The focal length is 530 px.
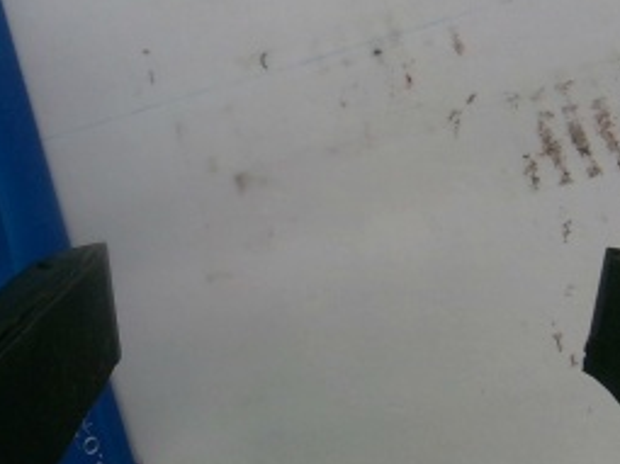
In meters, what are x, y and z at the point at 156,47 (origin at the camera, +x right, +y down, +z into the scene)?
(-0.065, -0.078, 0.221)

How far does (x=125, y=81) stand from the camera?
0.730 ft

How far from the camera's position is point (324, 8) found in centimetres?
21.6

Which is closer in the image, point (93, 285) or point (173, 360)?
point (93, 285)

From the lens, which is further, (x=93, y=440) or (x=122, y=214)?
(x=122, y=214)

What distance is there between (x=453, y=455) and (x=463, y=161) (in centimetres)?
12.1

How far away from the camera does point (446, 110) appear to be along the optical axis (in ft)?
0.704

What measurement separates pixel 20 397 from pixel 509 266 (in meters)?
0.189

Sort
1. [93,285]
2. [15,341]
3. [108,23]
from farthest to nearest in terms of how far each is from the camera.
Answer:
1. [108,23]
2. [93,285]
3. [15,341]

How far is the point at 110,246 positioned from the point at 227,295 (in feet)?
0.180

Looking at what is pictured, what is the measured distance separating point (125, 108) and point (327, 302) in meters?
0.119

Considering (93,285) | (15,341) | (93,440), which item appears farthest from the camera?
(93,440)

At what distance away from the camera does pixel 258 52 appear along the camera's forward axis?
218 mm

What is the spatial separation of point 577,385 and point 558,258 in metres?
0.052

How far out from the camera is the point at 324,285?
22.0 cm

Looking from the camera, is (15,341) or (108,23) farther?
(108,23)

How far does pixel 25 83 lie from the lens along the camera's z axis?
0.739 feet

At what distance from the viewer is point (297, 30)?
21.7 cm

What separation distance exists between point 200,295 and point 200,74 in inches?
3.67

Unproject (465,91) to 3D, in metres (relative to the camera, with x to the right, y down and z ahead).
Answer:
(0.063, -0.057, 0.214)

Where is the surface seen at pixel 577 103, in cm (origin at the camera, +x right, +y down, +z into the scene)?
(10.6, -5.1, 21.1)

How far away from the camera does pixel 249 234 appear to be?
22.1 centimetres

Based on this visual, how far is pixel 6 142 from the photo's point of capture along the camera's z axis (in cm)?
19.7
